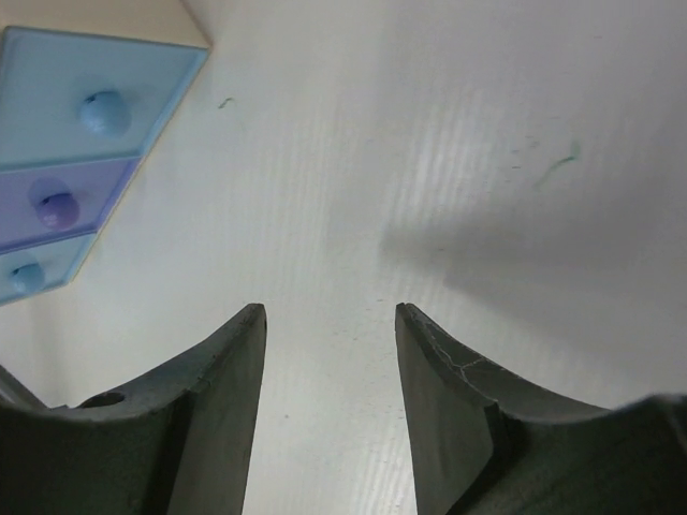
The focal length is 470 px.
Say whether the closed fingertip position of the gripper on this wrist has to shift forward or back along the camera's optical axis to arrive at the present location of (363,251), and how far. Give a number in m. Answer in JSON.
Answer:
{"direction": "forward", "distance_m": 0.029}

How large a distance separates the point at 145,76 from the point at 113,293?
0.167m

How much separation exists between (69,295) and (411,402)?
314 mm

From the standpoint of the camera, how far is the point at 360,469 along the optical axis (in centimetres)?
21.2

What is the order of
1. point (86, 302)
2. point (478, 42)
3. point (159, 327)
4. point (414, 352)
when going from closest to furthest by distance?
point (414, 352)
point (478, 42)
point (159, 327)
point (86, 302)

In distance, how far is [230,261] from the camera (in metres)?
0.224

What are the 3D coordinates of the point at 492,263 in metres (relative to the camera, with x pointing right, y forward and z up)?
(0.048, 0.151, -0.002)

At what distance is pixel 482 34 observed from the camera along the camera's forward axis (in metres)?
0.134

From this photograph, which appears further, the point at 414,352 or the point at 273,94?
the point at 273,94

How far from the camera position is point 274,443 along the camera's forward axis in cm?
24.4

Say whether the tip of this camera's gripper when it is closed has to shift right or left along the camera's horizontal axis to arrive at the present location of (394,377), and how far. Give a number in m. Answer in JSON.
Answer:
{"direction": "right", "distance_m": 0.025}

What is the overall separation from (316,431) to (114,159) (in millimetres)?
162

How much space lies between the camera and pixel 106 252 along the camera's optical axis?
11.42 inches

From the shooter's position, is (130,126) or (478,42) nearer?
(478,42)

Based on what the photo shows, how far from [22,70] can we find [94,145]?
0.058m

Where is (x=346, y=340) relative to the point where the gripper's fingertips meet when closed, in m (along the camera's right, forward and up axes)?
(0.006, 0.046, -0.018)

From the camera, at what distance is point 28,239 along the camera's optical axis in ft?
0.782

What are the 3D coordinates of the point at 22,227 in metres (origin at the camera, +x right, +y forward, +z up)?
(-0.160, 0.226, 0.015)

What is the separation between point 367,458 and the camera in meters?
0.207

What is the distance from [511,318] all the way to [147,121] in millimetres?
176

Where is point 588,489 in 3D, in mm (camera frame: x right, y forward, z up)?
(23, 43, -22)

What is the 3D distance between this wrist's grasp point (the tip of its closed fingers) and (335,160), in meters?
0.059

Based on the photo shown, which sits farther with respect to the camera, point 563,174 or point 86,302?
point 86,302

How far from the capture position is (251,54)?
0.184 m

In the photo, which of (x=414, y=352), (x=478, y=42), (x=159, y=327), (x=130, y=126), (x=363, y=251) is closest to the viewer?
(x=414, y=352)

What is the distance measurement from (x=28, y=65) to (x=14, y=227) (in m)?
0.107

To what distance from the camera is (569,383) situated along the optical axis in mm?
147
